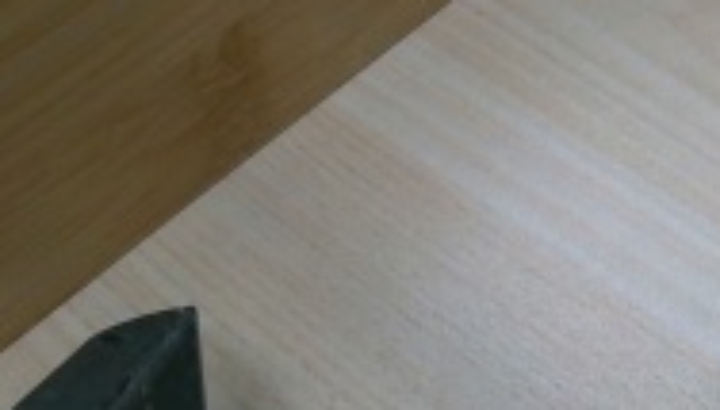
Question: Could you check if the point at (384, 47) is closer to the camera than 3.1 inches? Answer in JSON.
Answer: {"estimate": false}

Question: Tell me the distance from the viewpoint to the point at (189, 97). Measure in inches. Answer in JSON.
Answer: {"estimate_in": 4.5}

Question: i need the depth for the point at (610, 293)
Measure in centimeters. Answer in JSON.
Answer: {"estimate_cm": 11.2}

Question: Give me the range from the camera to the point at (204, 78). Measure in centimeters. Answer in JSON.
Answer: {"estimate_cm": 11.5}

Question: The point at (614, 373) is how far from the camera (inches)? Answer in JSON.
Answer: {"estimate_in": 4.1}

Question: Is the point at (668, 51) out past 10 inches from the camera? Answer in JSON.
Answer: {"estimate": false}

